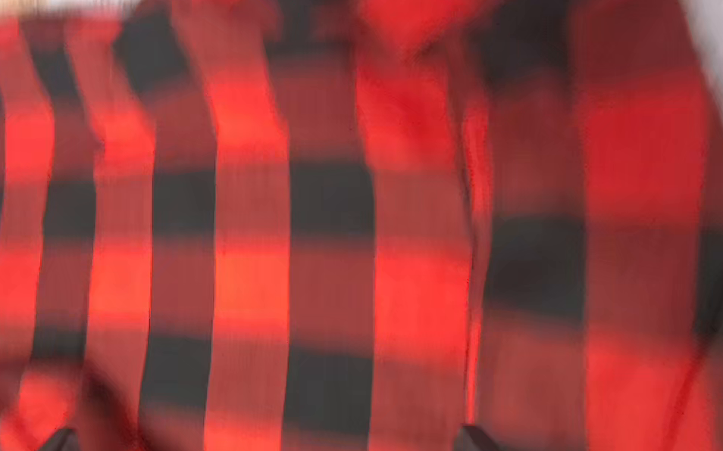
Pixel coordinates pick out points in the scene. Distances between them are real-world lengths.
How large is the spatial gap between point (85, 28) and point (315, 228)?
178 millimetres

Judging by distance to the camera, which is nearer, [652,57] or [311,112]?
[652,57]

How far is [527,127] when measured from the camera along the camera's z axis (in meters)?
0.213

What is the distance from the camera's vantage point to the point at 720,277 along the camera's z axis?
19.2 cm

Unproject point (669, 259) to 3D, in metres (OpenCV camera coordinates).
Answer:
(0.100, 0.009, 0.195)

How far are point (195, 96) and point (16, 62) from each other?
14.2 centimetres

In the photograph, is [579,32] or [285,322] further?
[285,322]

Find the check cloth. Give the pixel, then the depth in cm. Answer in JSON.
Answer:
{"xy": [258, 239], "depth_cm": 24.6}

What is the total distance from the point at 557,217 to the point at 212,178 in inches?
6.10

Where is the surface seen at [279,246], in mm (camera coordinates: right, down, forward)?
(-41, 9, 244)

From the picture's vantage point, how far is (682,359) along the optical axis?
0.192 metres

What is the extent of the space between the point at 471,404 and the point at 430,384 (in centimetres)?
1.7

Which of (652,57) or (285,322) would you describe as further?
(285,322)

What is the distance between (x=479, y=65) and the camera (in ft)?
0.702

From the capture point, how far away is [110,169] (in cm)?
26.8

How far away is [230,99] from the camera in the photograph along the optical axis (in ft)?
0.801

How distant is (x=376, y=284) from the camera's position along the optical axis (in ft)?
0.762

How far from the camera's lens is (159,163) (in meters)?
0.260
